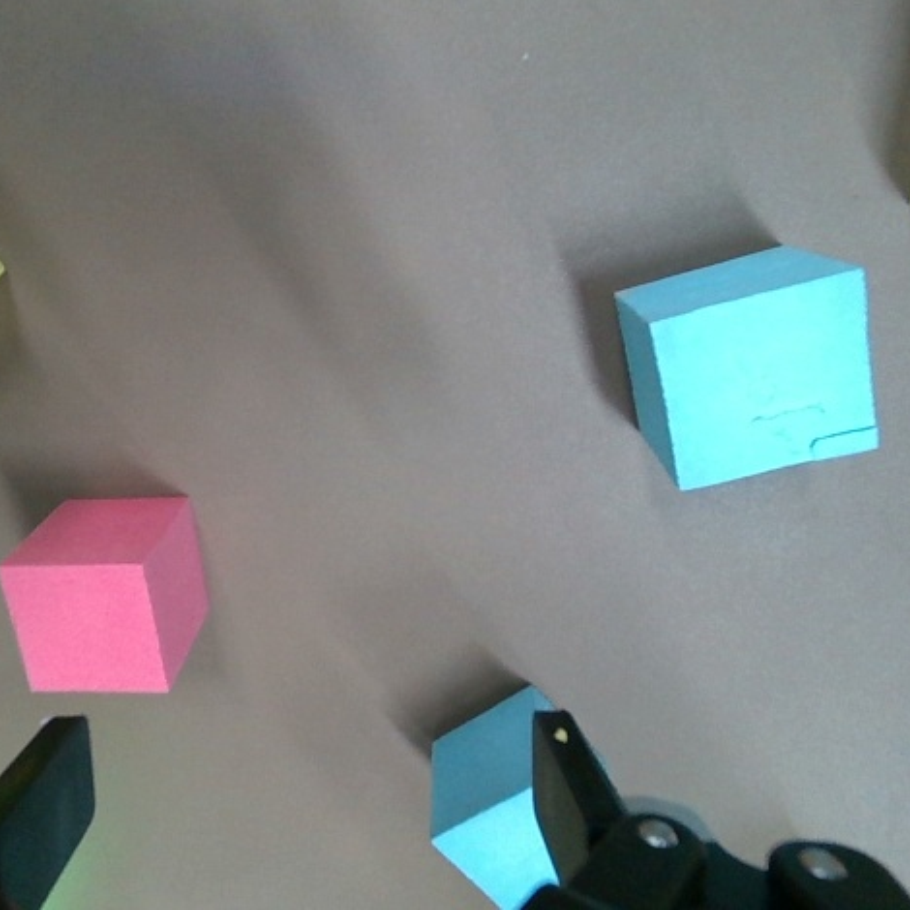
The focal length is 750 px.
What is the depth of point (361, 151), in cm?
27.0
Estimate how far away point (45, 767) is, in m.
0.127
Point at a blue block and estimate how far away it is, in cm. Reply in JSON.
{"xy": [748, 349], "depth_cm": 22.7}
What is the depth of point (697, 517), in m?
0.307
